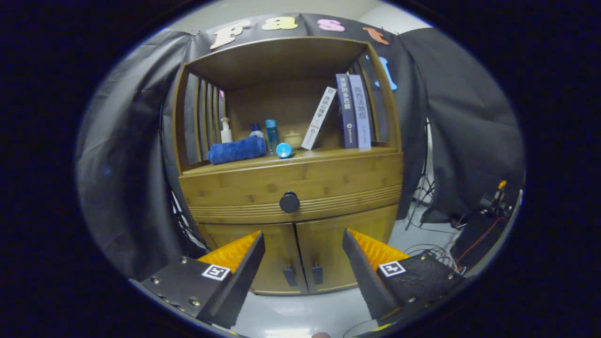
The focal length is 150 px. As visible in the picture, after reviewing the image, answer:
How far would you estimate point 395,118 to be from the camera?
0.29m

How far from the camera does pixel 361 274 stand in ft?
0.26

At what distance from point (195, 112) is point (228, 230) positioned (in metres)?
0.41

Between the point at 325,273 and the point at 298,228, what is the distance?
246mm

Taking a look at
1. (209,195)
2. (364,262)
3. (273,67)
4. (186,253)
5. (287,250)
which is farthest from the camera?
(186,253)

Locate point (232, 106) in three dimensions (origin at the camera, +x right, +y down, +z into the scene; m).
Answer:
(-0.328, -0.363, 0.586)

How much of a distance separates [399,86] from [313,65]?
598 millimetres

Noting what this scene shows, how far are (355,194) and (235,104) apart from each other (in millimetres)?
653

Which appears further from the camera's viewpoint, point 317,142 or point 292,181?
point 317,142

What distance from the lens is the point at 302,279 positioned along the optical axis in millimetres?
404

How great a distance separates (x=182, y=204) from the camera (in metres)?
0.61

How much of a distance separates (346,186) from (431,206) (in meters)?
1.11

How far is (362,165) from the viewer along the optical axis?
12.25 inches

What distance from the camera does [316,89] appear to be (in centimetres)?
59.7

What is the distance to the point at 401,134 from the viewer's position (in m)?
0.73

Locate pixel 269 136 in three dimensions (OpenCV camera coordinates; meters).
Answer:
(-0.135, -0.170, 0.569)

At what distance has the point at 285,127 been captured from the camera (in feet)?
2.08

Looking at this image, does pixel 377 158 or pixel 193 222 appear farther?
pixel 193 222

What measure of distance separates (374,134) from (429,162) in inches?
35.48

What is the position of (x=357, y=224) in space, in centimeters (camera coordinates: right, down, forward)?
(13.3, 14.0, 34.9)

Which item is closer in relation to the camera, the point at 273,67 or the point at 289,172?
the point at 289,172

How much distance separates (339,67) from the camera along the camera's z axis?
1.496 feet

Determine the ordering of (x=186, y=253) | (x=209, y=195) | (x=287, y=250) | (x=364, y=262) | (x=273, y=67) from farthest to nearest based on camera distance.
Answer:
1. (x=186, y=253)
2. (x=273, y=67)
3. (x=287, y=250)
4. (x=209, y=195)
5. (x=364, y=262)
